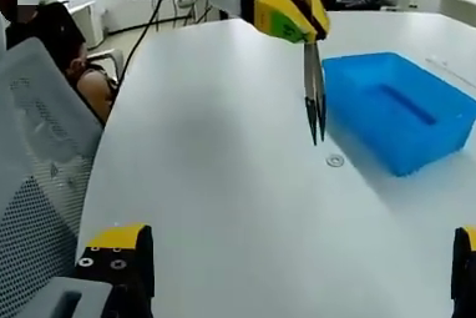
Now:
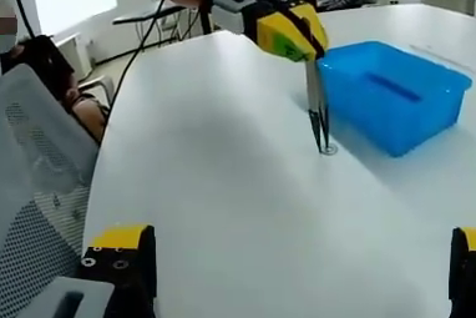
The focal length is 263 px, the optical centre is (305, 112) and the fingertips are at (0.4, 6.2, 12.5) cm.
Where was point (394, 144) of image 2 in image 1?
[399, 163]
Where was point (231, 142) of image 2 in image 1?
[233, 138]
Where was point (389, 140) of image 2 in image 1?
[394, 158]
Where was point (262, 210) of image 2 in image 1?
[259, 214]
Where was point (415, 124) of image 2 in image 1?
[423, 146]
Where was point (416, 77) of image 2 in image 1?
[430, 97]
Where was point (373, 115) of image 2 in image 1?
[380, 130]
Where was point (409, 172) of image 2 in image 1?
[411, 194]
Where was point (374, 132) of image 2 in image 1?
[379, 148]
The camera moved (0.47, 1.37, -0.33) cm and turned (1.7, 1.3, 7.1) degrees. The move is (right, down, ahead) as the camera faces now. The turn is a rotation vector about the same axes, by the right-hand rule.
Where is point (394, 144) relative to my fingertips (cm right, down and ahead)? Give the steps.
Same point in image 1: (399, 163)
Lens distortion: too large to triangulate
Estimated depth ≈ 22.0 cm
Right of the camera ≈ 7.8 cm
Down from the camera ≈ 2.8 cm
From the fingertips = (right, down, depth) - fingertips = (7.8, 2.8, 22.0) - (0.4, 6.2, 12.5) = (7.4, -3.4, 9.5) cm
Between the fingers? no
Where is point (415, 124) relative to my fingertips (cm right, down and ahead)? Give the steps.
Same point in image 1: (423, 146)
Lens distortion: too large to triangulate
Estimated depth ≈ 21.1 cm
Right of the camera ≈ 9.4 cm
Down from the camera ≈ 1.0 cm
From the fingertips = (right, down, depth) - fingertips = (9.4, 1.0, 21.1) - (0.4, 6.2, 12.5) = (9.0, -5.2, 8.6) cm
Between the fingers? no
